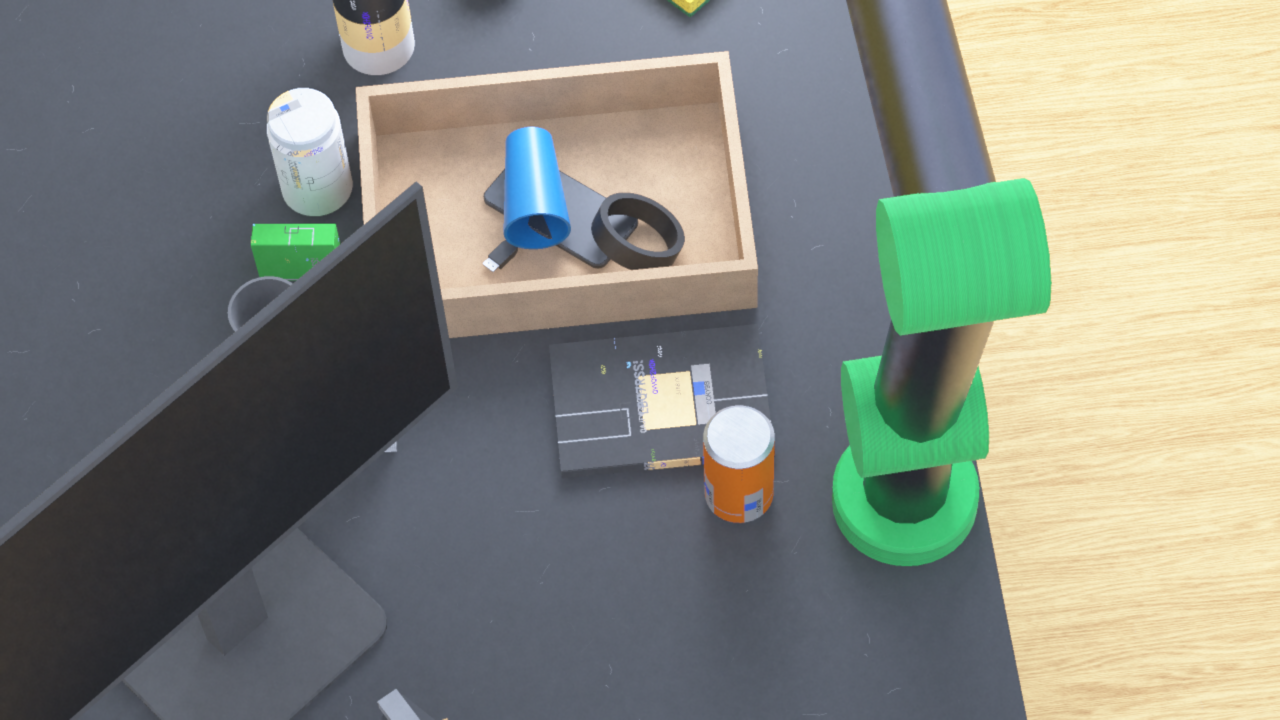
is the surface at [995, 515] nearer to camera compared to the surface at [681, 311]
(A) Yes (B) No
(B)
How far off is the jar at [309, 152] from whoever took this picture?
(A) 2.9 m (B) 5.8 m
(A)
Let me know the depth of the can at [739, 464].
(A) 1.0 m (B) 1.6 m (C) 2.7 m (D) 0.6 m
(C)
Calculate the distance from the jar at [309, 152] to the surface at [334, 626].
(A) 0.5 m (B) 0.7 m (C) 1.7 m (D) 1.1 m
(A)
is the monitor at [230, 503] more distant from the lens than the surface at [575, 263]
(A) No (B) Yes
(A)
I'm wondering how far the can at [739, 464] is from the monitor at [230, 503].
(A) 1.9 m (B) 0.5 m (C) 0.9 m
(B)
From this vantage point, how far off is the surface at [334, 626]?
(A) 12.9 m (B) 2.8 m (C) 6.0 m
(B)
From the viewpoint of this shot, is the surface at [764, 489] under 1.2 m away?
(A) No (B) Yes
(A)
